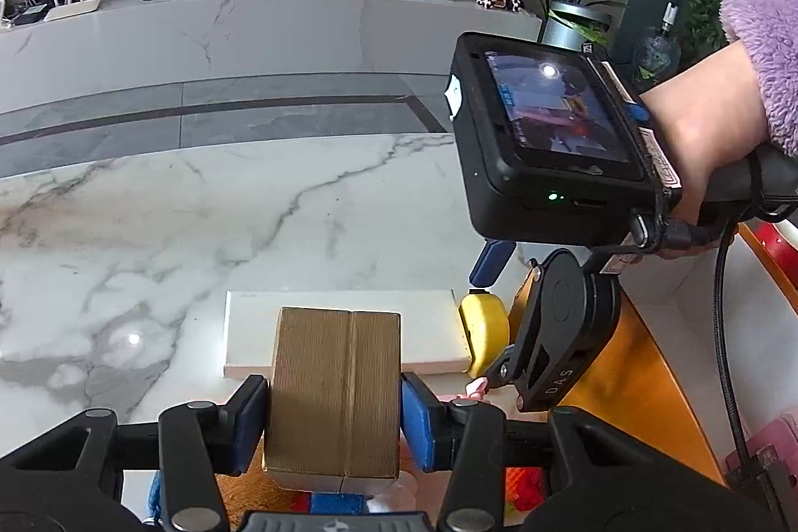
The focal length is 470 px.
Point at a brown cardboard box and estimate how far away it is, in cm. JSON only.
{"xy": [332, 437], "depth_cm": 12.8}
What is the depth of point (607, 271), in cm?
15.3
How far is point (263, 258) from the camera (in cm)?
36.3
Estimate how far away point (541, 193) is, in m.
0.125
